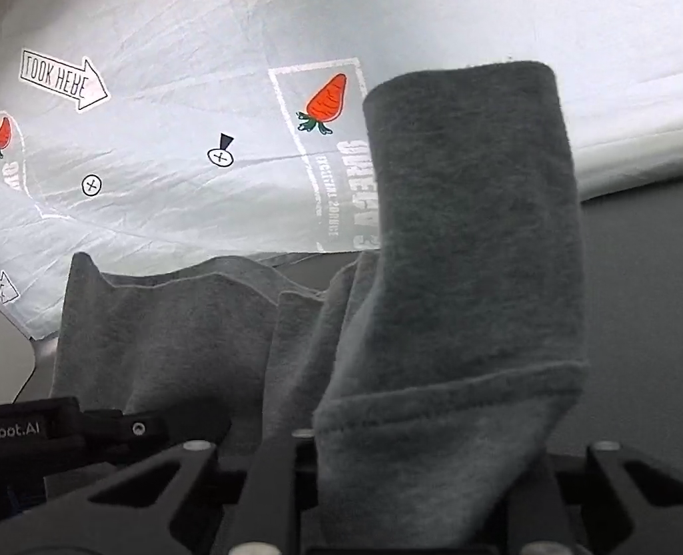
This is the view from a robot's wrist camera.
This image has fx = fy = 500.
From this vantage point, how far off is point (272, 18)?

0.376 meters

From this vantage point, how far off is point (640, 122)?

0.365 meters

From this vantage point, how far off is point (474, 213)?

0.083 meters

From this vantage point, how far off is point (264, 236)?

0.542 meters

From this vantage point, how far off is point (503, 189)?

0.082 meters

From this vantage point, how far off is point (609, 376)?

0.265 meters

